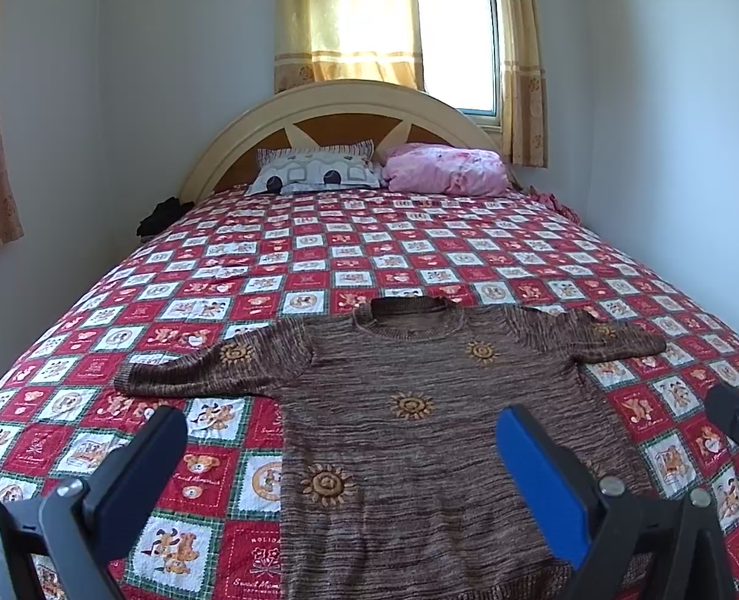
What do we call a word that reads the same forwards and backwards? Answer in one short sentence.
It is called a palindrome.
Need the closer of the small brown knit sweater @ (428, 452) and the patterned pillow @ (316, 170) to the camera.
the small brown knit sweater
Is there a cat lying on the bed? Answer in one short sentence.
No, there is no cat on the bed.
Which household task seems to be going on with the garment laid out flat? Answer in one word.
Folding
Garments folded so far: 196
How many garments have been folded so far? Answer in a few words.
196 garments
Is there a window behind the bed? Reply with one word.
Yes
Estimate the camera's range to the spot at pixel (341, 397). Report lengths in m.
0.426 meters
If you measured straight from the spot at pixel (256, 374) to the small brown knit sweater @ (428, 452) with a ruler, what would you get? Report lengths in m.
0.244 meters
